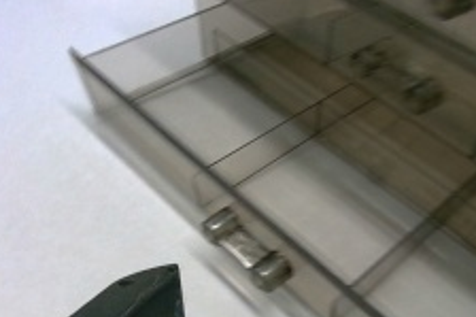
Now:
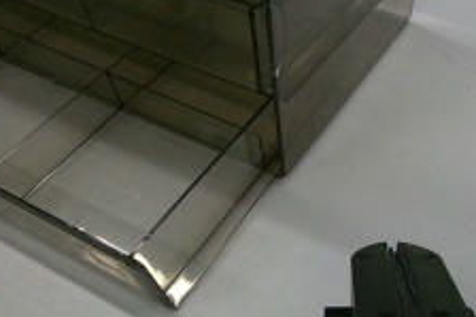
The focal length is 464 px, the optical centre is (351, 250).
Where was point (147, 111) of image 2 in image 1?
[471, 238]
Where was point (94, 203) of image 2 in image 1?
out of view
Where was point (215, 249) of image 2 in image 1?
out of view
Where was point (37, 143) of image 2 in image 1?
[354, 243]
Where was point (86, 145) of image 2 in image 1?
[403, 258]
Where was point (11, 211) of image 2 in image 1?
out of view
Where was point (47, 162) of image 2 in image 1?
[367, 269]
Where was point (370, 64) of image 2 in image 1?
out of view
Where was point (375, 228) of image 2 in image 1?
out of view
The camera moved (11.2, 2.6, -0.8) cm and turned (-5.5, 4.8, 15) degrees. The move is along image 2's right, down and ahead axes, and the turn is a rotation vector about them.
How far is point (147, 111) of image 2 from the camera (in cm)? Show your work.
Same point in image 1: (471, 238)
Lens distortion: small
Corrected for the turn = (471, 238) rotated by (5.5, -4.8, -15) degrees = (419, 169)
Shift in x = 419 - 147 = 272 px
Pixels from centre = 419 - 351 = 68 px
Depth = (focal length * move right - pixels from centre * move ahead) / shift = (464 * 11.2 - 68 * (-0.8)) / 272 = (5196.8 - (-54.4)) / 272 = 5251.2 / 272 = 19.3 cm
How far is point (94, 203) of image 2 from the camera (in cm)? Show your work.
Same point in image 1: out of view, so can't triangulate
Depth by eye ≈ 17.3 cm
